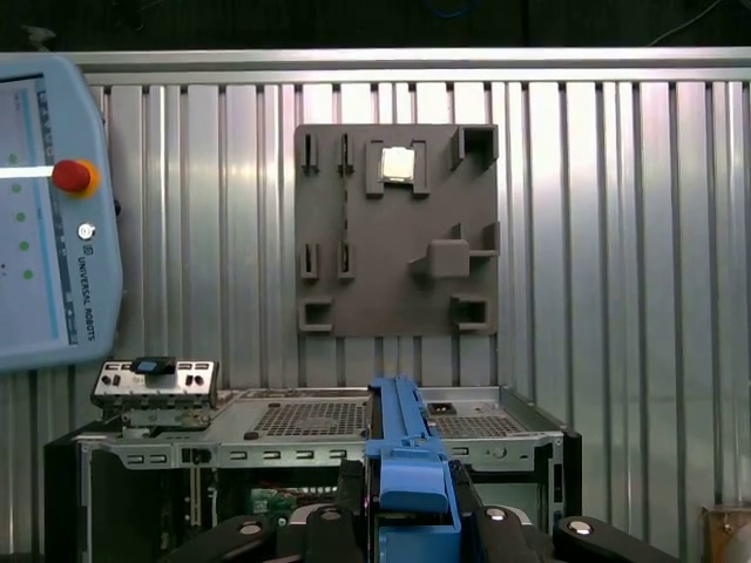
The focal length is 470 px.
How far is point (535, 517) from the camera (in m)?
0.325
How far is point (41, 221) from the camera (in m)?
0.439
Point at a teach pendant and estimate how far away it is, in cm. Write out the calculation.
Position in the image: (46, 223)
Endpoints: (61, 56), (61, 364)
Apparent size = 364 - 56 = 308 px
Real size ≈ 29.3 cm
Distance = focal length · real size / apparent size = 470 · 29.3 / 308 = 44.7 cm
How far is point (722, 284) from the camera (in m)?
0.485
